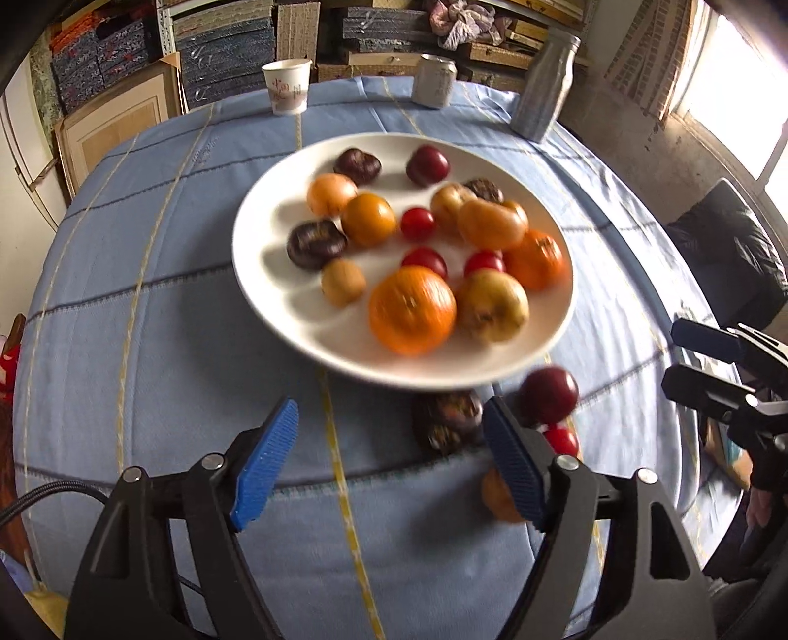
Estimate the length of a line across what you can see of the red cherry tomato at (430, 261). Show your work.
Physical size: about 2.7 cm
Endpoints: (406, 253), (446, 266)
Size in the image = sqrt((446 - 406)^2 + (266 - 253)^2) = 42 px
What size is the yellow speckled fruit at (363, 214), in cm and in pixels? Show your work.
Physical size: about 3.7 cm
Endpoints: (351, 199), (384, 241)
Size in the image = sqrt((384 - 351)^2 + (241 - 199)^2) = 53 px
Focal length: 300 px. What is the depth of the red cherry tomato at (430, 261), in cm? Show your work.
Distance = focal length * physical size / size in the image = 300 * 2.7 / 42 = 19.3 cm
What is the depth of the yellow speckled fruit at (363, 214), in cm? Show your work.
Distance = focal length * physical size / size in the image = 300 * 3.7 / 53 = 20.9 cm
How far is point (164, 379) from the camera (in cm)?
16.2
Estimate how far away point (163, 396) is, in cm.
15.7
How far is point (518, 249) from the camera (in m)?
0.193
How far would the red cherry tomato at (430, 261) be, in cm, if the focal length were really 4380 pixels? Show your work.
Distance = focal length * physical size / size in the image = 4380 * 2.7 / 42 = 281.6 cm
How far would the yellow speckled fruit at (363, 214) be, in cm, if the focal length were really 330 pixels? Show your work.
Distance = focal length * physical size / size in the image = 330 * 3.7 / 53 = 23.0 cm
